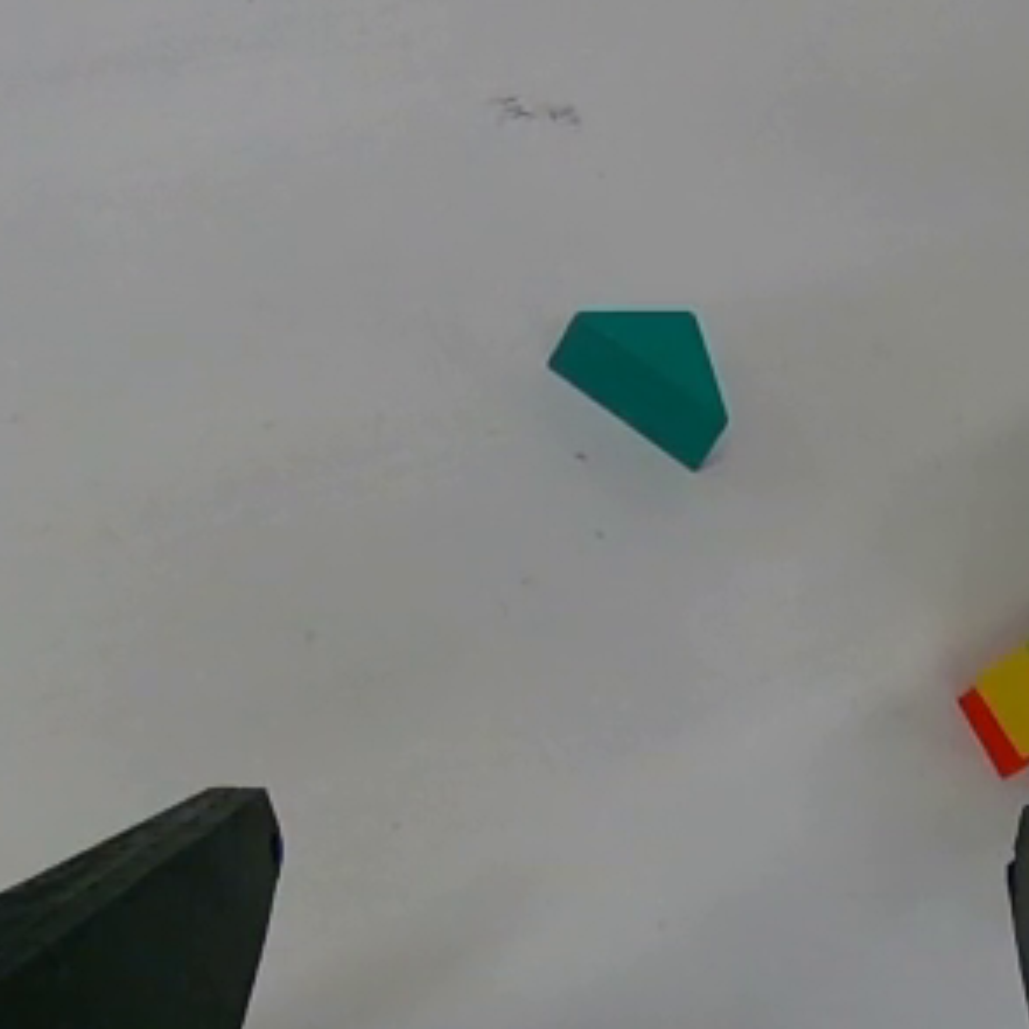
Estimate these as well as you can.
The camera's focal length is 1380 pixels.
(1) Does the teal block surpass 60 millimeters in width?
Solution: no
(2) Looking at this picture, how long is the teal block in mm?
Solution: 46 millimeters
